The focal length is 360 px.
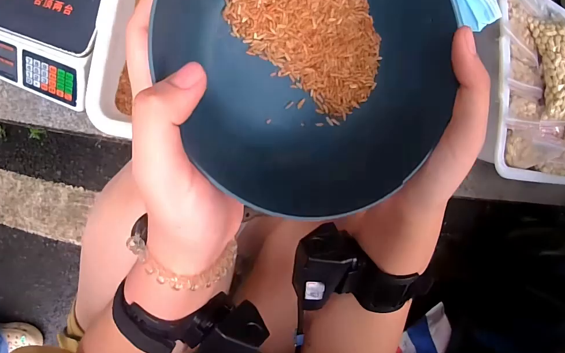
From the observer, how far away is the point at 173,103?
120mm

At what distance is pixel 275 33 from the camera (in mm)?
197

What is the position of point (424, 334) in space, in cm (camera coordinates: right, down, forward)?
(37.9, 40.6, 79.7)

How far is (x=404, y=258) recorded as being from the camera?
0.214 m

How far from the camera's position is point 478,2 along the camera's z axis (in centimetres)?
40.5

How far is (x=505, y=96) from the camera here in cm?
58.3

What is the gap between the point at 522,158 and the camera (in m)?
0.620

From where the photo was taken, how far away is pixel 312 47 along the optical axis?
0.202 m

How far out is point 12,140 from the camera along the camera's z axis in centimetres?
67.7

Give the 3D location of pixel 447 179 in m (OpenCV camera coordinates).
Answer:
(0.086, 0.004, 0.170)

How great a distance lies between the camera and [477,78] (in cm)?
14.7

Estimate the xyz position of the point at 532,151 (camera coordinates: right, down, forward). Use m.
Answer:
(0.535, -0.029, 0.610)
